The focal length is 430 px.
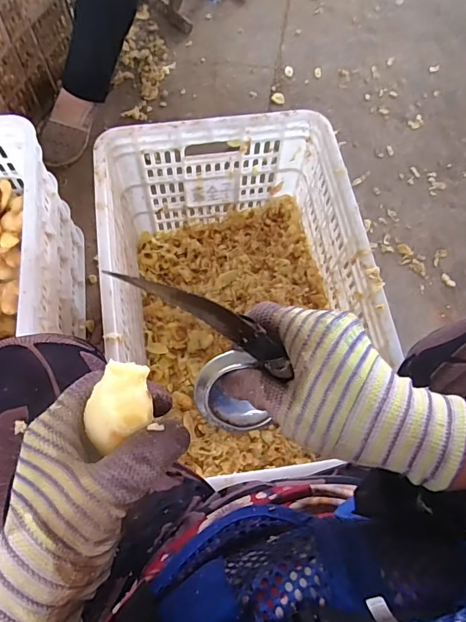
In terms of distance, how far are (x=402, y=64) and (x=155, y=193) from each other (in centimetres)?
74.8

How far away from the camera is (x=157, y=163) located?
71.0cm

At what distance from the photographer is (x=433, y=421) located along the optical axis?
23.2 centimetres

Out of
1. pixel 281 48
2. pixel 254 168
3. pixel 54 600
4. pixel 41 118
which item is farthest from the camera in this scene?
pixel 281 48

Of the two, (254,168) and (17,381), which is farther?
(254,168)

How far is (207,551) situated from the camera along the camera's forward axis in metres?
0.305

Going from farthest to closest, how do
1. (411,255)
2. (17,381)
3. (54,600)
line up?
(411,255)
(17,381)
(54,600)

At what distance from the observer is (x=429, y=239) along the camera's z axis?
3.043 ft

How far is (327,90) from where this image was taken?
105.6cm

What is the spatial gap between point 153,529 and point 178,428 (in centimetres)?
18.6

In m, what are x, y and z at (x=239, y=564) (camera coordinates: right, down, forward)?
(0.004, 0.161, 0.267)

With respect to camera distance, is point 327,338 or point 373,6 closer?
point 327,338

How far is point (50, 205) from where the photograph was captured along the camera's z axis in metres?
0.713

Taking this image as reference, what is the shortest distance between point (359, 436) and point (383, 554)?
8.3cm

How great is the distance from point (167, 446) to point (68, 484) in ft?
0.160

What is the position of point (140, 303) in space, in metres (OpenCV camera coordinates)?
(-0.174, -0.014, 0.811)

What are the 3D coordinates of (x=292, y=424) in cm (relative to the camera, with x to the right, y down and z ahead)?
(3.3, 6.3, 23.9)

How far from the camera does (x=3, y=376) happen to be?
0.351 metres

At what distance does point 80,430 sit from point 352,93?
42.45 inches

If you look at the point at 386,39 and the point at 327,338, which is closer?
the point at 327,338

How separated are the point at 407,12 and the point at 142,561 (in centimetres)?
136.2

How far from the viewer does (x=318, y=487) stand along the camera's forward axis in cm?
33.3

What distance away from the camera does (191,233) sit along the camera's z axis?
871mm
